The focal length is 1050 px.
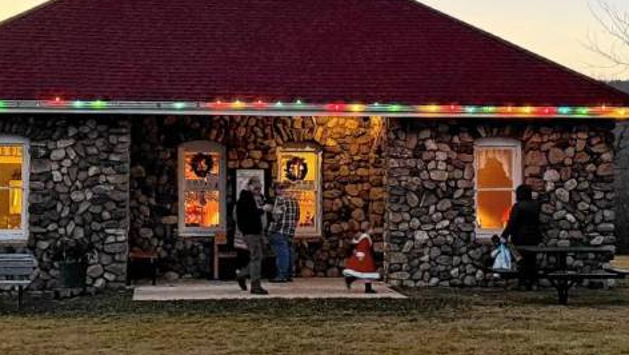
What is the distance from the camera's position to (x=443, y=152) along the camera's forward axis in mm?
16562

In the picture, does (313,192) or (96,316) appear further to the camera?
(313,192)

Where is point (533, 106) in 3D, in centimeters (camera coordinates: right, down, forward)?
(338, -110, 1626)

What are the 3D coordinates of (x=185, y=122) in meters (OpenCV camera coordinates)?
(-2.18, -0.94, 17.76)

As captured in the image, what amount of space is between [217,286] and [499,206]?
4743 millimetres

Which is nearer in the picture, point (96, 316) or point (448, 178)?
point (96, 316)

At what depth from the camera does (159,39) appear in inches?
681

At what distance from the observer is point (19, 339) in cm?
1133

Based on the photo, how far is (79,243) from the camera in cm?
1571

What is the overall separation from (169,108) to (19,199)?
2.80 meters

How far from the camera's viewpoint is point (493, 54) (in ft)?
58.5

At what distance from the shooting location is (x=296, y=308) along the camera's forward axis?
13.8m

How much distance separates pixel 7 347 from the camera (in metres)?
10.8

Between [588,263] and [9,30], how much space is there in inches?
398

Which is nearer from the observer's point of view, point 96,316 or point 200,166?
point 96,316

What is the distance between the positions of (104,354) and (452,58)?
363 inches

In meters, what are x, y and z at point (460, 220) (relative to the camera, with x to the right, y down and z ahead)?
(2.30, 0.68, 16.63)

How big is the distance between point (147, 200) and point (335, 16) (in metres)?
4.62

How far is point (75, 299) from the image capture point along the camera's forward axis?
1496 centimetres

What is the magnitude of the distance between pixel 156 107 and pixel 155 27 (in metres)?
2.56

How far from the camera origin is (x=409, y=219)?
16.5 m
